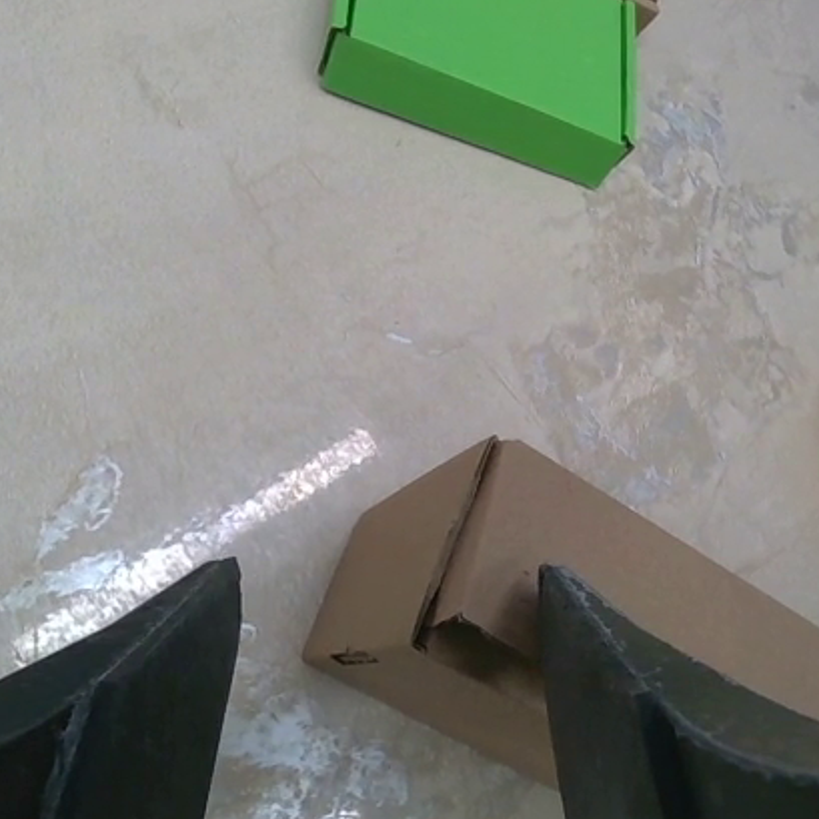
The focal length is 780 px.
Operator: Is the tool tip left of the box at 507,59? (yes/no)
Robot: Yes
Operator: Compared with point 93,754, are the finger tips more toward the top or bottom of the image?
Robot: The finger tips are closer to the top edge than point 93,754.
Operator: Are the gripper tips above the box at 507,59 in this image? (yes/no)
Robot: No.
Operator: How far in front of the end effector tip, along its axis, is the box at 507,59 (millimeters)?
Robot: Ignoring sideways offset, the box at 507,59 is ahead of the fingertips along the gripper's pointing direction by 236mm.
